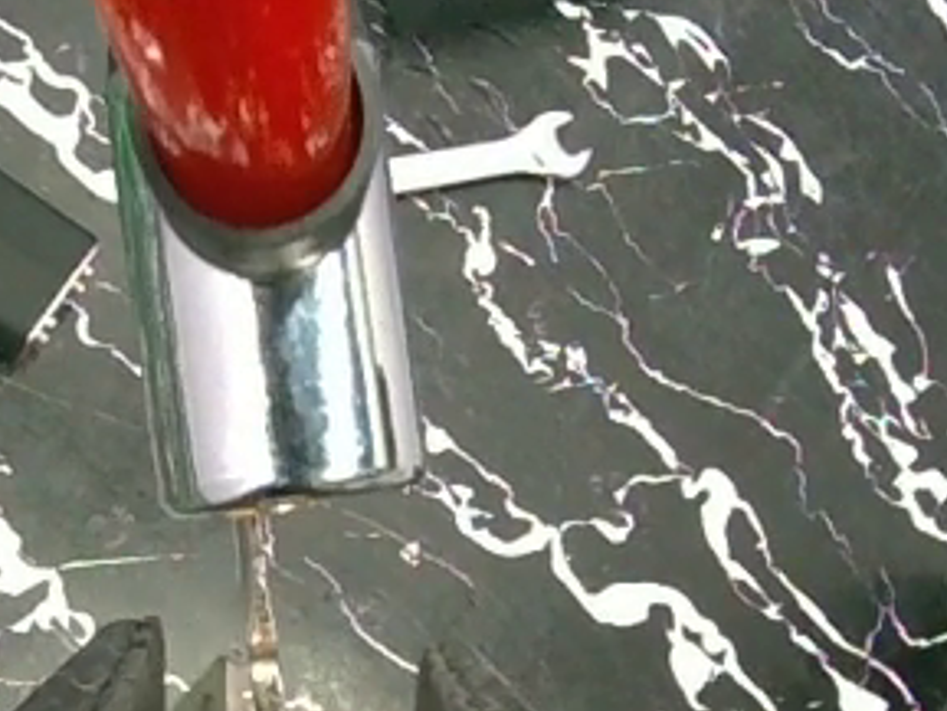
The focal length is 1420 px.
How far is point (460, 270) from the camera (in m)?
0.396
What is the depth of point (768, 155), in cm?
45.1
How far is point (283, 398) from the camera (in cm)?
11.5
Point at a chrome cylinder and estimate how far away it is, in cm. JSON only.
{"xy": [267, 306], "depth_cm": 11.3}
